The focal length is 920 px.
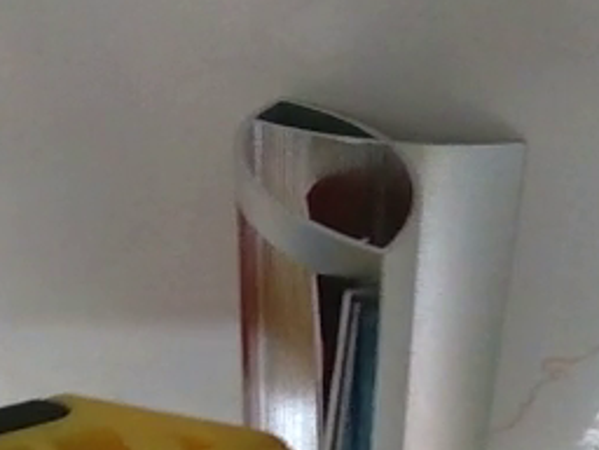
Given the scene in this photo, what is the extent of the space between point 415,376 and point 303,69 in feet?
0.176

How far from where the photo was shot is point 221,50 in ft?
0.534

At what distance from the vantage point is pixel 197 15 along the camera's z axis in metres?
0.163

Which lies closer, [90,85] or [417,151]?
[417,151]

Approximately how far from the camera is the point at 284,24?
155 mm

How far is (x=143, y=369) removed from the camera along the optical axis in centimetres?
20.5

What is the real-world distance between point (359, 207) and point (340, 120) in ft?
0.062

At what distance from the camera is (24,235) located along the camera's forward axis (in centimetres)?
20.9

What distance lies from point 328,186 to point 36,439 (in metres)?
0.059

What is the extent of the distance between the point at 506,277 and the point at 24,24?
0.348ft

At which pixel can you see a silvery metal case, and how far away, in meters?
[443,355], 0.149 meters

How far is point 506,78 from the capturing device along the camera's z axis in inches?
5.46

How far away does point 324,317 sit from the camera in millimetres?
135

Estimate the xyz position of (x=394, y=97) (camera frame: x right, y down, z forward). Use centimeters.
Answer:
(1.5, -2.0, 14.9)

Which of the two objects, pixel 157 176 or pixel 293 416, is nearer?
pixel 293 416

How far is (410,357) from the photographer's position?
0.478 ft

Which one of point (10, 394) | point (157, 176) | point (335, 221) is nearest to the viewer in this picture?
point (335, 221)

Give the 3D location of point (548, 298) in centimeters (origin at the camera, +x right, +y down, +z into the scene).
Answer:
(4.0, 1.2, 14.7)
